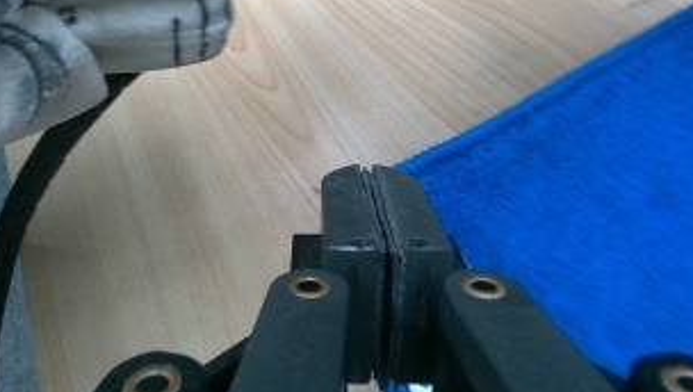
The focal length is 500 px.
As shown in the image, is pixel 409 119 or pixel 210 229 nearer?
pixel 210 229

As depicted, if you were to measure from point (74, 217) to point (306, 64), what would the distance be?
0.130m

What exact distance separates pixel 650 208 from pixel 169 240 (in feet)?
0.587

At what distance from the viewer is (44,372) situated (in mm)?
166

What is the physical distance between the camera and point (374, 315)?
0.080 meters

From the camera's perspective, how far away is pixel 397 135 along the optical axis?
21.6 cm

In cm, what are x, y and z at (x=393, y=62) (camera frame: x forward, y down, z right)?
(24.5, -6.6, 2.3)

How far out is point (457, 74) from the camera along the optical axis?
237 millimetres

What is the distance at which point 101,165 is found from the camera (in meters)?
0.220

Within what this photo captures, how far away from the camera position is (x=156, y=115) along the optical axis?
237mm

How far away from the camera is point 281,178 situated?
20.7 centimetres

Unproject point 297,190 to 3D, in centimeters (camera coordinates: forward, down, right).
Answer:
(20.4, -0.2, -2.0)

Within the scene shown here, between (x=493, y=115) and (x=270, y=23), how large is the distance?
0.135 m

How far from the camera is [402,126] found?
0.219 m

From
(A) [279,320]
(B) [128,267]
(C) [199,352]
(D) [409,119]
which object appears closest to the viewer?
(A) [279,320]

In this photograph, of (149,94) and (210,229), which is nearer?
(210,229)
